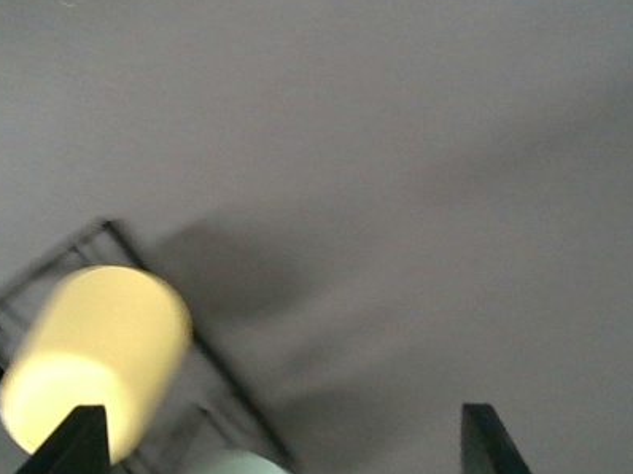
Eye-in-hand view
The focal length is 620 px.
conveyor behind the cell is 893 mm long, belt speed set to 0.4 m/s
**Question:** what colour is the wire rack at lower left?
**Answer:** black

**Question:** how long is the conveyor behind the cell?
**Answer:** The conveyor behind the cell is 893 mm long.

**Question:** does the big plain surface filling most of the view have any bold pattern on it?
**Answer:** no, just soft shadows

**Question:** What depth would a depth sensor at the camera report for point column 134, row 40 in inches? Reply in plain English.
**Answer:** Seen from the camera, point column 134, row 40 lies at a depth of 14.4 inches.

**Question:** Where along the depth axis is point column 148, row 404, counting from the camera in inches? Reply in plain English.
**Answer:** Along the camera's viewing axis, point column 148, row 404 is 11.6 inches out.

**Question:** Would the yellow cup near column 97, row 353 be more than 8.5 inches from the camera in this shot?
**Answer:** Yes

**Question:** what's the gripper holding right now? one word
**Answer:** nothing

